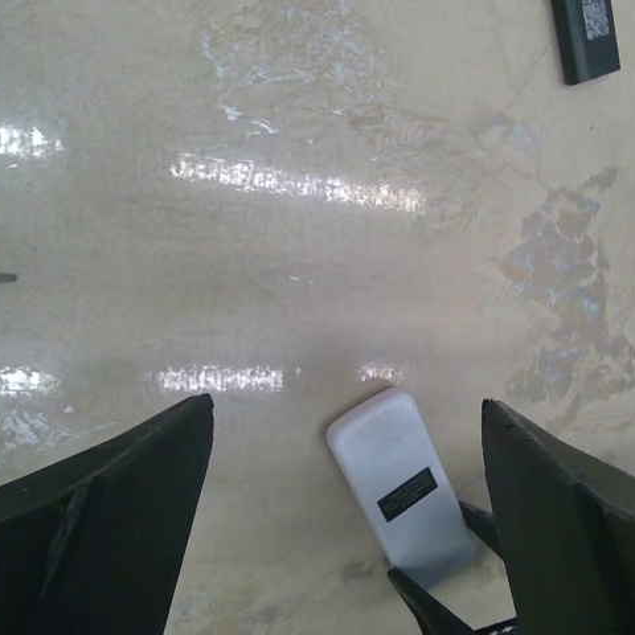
the small white remote at pixel (381,443) real width:
5 centimetres
measured depth of the small white remote at pixel (381,443):
29 centimetres
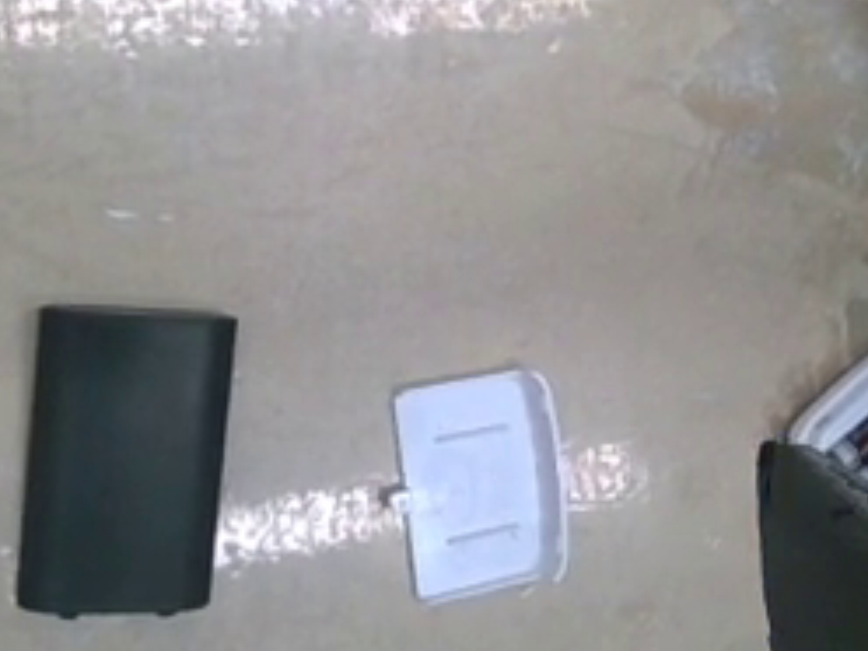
the black cover at pixel (131,383) real width:
4 centimetres
measured depth of the black cover at pixel (131,383):
27 centimetres
